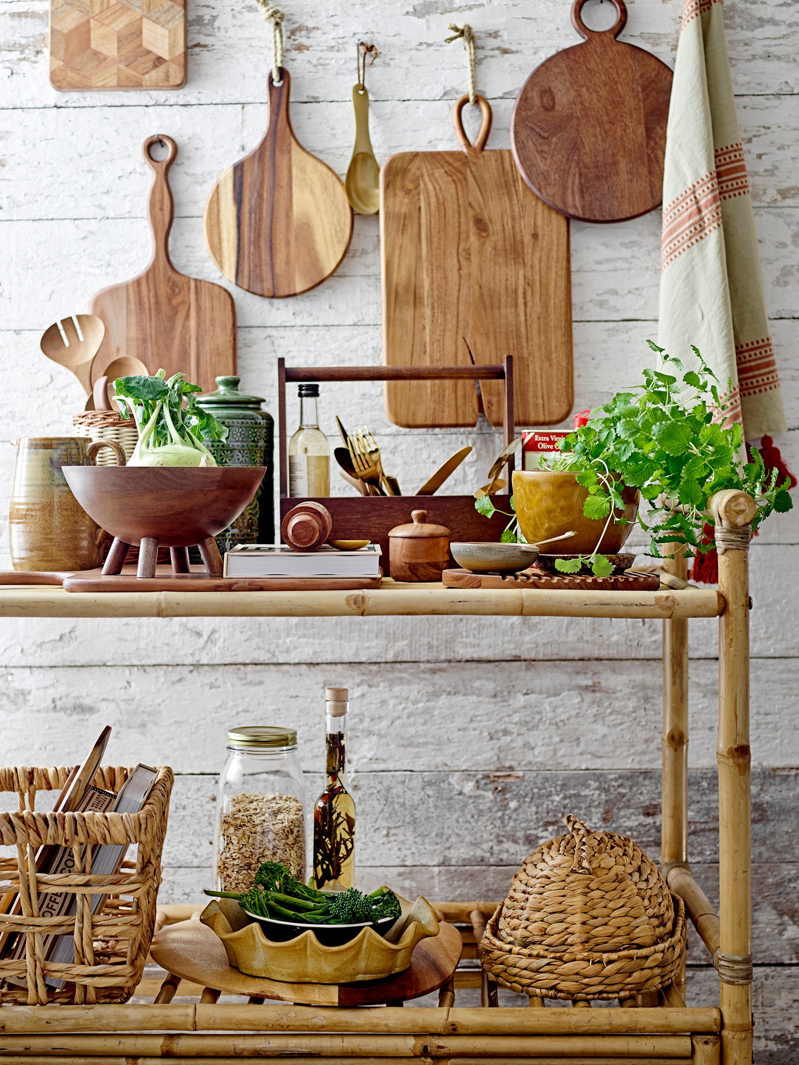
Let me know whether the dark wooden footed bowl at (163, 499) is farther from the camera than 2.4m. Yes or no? No
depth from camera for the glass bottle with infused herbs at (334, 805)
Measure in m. 2.10m, roughly.
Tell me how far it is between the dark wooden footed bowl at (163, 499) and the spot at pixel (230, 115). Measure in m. 0.84m or so.
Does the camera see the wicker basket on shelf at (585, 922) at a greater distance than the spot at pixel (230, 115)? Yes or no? No
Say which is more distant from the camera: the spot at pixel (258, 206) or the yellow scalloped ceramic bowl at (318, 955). the spot at pixel (258, 206)
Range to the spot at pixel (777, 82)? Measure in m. Maybe 2.38m.
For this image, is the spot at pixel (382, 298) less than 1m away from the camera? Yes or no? No
